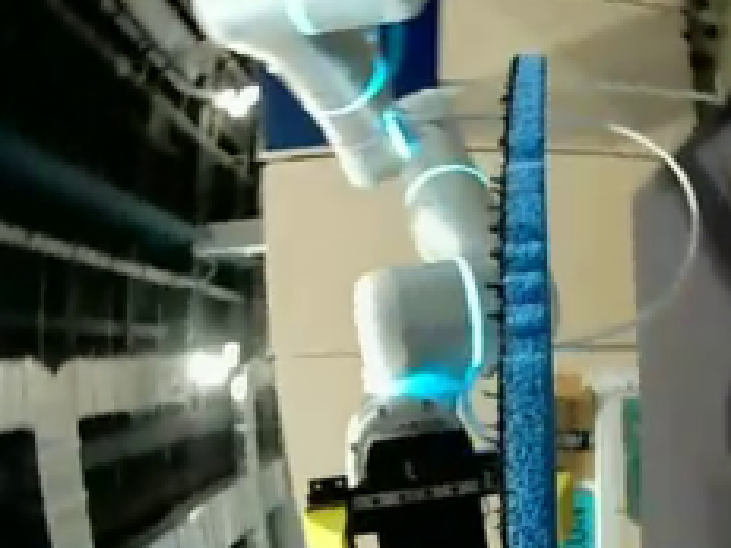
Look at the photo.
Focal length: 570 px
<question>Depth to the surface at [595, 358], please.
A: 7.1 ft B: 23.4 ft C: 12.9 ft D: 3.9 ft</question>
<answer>A: 7.1 ft</answer>
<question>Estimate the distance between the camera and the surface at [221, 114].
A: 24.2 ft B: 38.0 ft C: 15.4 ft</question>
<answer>A: 24.2 ft</answer>
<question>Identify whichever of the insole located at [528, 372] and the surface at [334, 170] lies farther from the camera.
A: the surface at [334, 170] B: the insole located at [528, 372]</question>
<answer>A: the surface at [334, 170]</answer>
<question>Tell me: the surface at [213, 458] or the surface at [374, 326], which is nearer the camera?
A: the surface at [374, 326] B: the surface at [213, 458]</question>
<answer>A: the surface at [374, 326]</answer>
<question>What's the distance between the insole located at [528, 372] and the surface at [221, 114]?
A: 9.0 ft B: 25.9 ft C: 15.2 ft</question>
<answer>B: 25.9 ft</answer>
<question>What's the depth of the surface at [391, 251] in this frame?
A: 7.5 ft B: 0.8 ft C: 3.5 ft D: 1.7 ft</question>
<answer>A: 7.5 ft</answer>
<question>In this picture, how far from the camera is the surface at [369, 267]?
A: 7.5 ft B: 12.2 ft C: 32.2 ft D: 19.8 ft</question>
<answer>A: 7.5 ft</answer>
